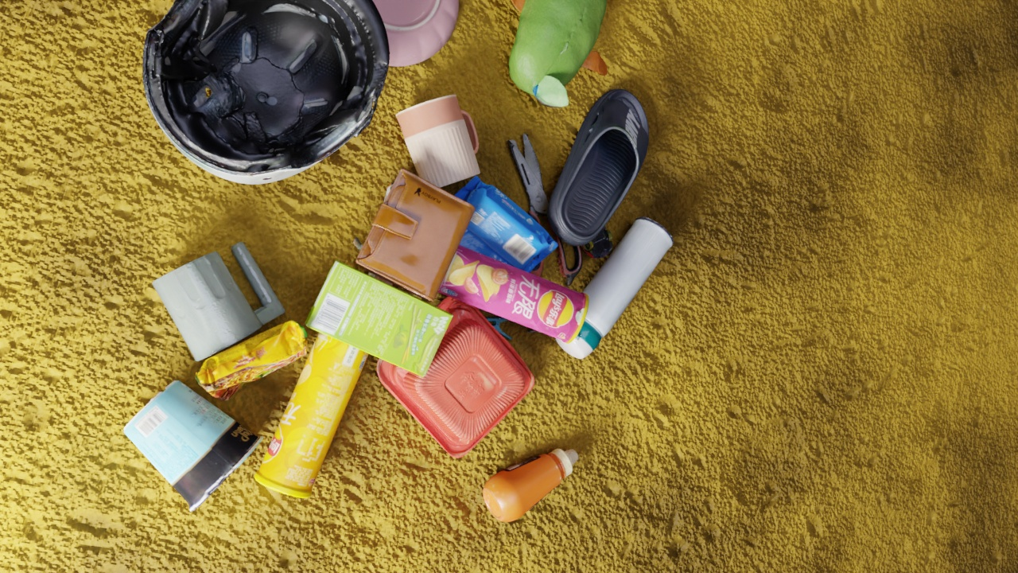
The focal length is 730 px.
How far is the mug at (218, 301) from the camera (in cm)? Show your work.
Opposite edges: (174, 323), (262, 273)
True span across the line of sight ≈ 11.9 cm
Span in the image = √((262 − 174)² + (323 − 273)²) = 101 px
Distance from the camera = focal length × true span ÷ span in the image = 730 × 11.9 ÷ 101 = 86.0 cm
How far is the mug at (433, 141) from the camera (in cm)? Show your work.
Opposite edges: (427, 100), (456, 182)
True span across the line of sight ≈ 11.4 cm
Span in the image = √((456 − 427)² + (182 − 100)²) = 87 px
Distance from the camera = focal length × true span ÷ span in the image = 730 × 11.4 ÷ 87 = 95.7 cm
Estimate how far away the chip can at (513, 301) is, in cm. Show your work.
Opposite edges: (448, 268), (584, 322)
True span across the line of sight ≈ 19.1 cm
Span in the image = √((584 − 448)² + (322 − 268)²) = 146 px
Distance from the camera = focal length × true span ÷ span in the image = 730 × 19.1 ÷ 146 = 95.5 cm
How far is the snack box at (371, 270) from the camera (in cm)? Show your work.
Opposite edges: (386, 186), (385, 281)
True span across the line of sight ≈ 12.1 cm
Span in the image = √((386 − 385)² + (281 − 186)²) = 95 px
Distance from the camera = focal length × true span ÷ span in the image = 730 × 12.1 ÷ 95 = 93.0 cm
